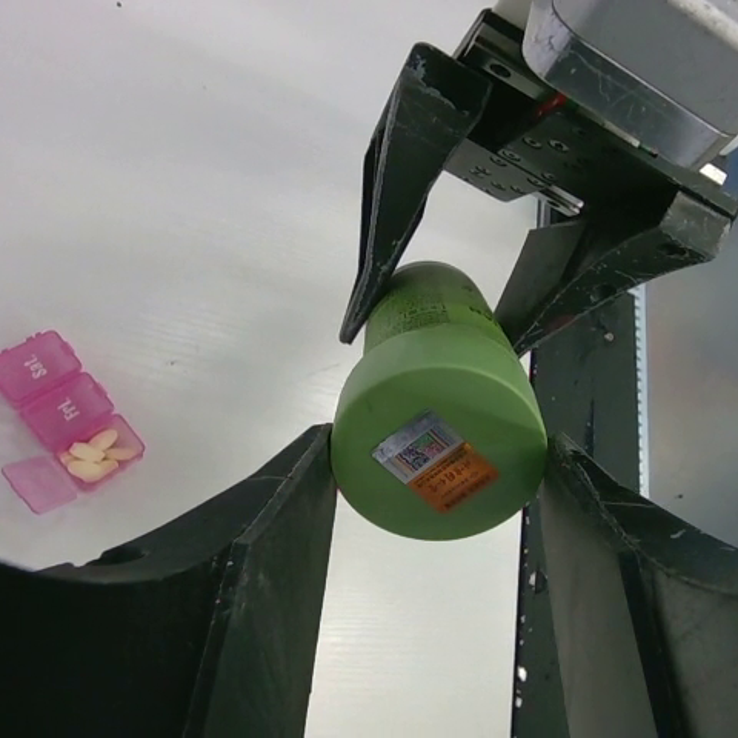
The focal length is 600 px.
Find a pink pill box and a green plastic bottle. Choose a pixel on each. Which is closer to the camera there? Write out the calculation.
Pink pill box: at (40, 377), depth: about 31.4 cm
Green plastic bottle: at (440, 438), depth: about 13.3 cm
Depths: 13.3 < 31.4
Closer to the camera: green plastic bottle
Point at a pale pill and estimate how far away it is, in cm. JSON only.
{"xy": [105, 438], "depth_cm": 32.4}
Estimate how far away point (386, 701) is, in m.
0.37
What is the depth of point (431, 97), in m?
0.15
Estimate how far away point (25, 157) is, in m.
0.36
